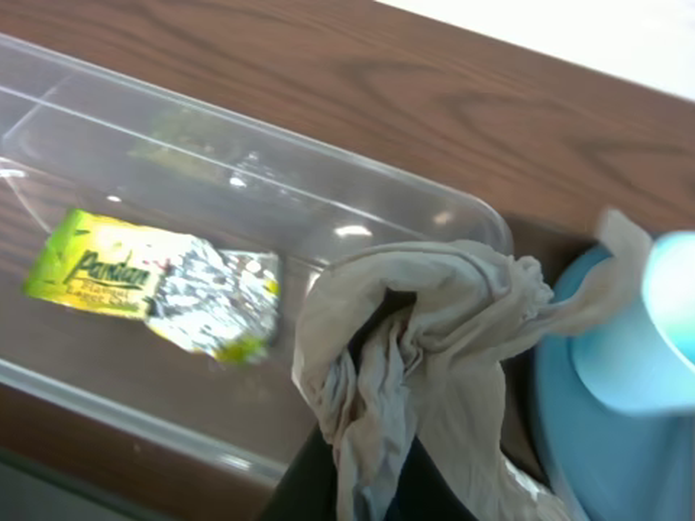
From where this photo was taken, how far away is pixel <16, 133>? 27.8 centimetres
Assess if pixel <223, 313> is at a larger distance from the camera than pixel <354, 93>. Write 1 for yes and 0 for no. 0
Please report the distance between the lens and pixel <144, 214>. 28.9 centimetres
